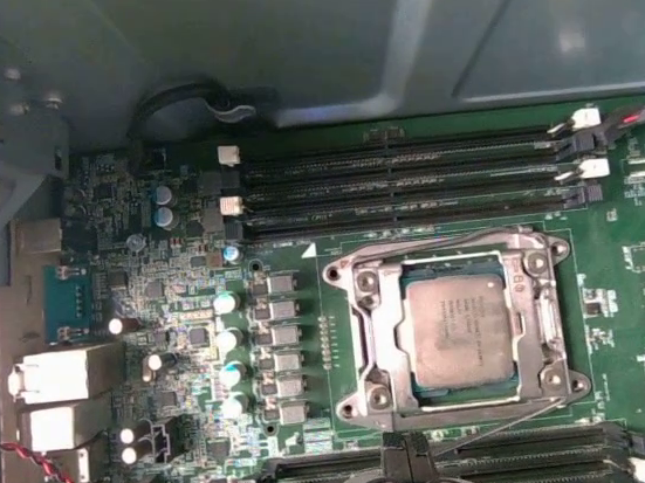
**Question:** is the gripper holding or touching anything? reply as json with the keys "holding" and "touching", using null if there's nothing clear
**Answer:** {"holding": null, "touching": null}

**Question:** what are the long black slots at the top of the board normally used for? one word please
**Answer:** memory

**Question:** i need the depth for pixel x=159, y=19
Use cm.
**Answer:** The depth is 12.4 cm.

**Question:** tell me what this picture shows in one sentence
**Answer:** it's a view into a computer case with a green motherboard, showing a processor in its metal socket frame, long black slots above and below it, and ports along the left side.

**Question:** What's the depth of the spot at x=540, y=357 in this frame (cm)?
**Answer:** It's roughly 17.9 cm from the lens.

**Question:** distance from camera to pixel x=151, y=216 (cm)?
**Answer:** 20.0 cm, roughly.

